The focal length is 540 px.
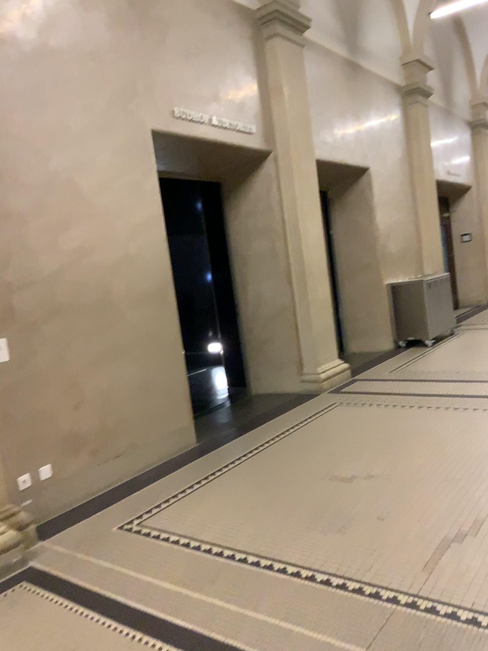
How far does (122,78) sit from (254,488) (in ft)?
10.8

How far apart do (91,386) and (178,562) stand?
160 cm

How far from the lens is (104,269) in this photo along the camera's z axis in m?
4.11

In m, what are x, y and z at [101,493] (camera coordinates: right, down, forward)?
(-1.02, 1.27, 3.93)

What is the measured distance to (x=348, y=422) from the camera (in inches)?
188

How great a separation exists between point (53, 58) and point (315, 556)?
12.0ft

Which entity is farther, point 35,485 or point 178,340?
point 178,340

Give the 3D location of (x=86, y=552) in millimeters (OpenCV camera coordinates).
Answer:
(-869, 1297, 3012)

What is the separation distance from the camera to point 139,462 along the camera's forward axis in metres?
4.30

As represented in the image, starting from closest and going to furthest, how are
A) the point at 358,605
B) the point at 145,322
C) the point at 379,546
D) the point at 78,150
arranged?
the point at 358,605 → the point at 379,546 → the point at 78,150 → the point at 145,322

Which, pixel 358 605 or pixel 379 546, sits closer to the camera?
pixel 358 605

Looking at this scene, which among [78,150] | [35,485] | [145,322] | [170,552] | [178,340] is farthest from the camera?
[178,340]

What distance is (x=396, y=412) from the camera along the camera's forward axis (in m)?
4.88

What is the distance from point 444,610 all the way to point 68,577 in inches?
71.1

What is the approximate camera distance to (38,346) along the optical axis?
3619mm

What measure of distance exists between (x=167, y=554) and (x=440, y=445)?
7.08ft

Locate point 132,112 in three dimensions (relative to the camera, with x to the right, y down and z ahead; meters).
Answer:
(-0.90, -1.68, 4.42)

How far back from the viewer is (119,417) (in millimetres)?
4164

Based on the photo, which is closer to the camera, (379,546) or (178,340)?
(379,546)

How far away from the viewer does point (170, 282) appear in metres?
4.86

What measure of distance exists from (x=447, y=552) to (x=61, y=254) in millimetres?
2999

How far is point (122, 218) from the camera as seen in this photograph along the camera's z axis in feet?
14.0

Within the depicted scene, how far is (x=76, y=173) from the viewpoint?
3.95m
